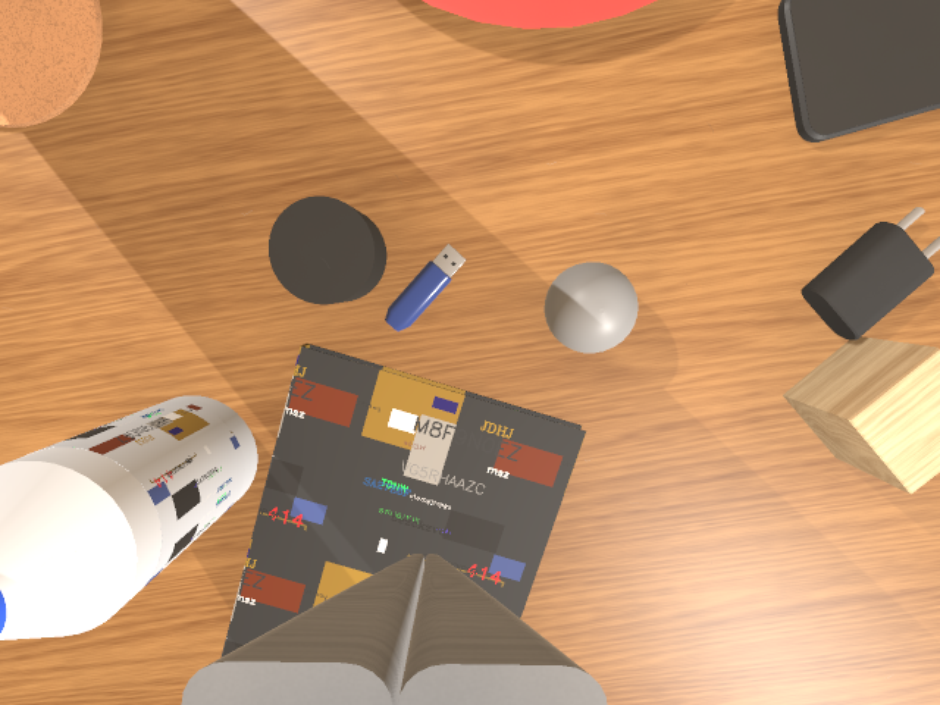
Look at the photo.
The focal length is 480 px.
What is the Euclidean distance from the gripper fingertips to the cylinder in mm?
148
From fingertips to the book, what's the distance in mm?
131
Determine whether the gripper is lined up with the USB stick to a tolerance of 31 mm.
nope
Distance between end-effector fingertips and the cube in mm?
208
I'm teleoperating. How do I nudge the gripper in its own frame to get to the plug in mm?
right by 202, then up by 81, then forward by 114
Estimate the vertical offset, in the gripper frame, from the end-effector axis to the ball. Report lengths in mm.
up by 68
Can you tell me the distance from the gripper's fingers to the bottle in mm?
117
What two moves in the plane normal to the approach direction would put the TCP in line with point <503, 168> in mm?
right by 28, then up by 136
